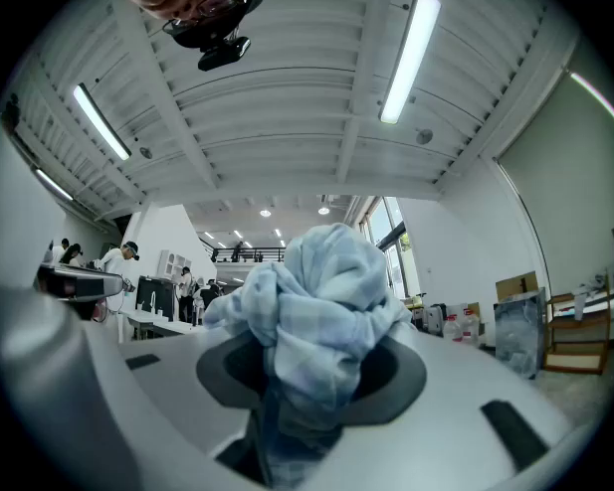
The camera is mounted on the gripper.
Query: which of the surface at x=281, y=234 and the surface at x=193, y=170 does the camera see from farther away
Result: the surface at x=281, y=234
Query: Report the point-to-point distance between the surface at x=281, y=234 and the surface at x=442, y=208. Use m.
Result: 6.81 m
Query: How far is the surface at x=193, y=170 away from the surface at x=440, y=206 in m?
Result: 4.38 m
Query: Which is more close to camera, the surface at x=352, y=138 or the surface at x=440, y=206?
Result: the surface at x=352, y=138
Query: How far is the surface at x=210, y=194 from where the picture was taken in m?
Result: 2.14 m
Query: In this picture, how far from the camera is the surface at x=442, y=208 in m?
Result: 2.21 m
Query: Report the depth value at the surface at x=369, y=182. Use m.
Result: 2.16 m
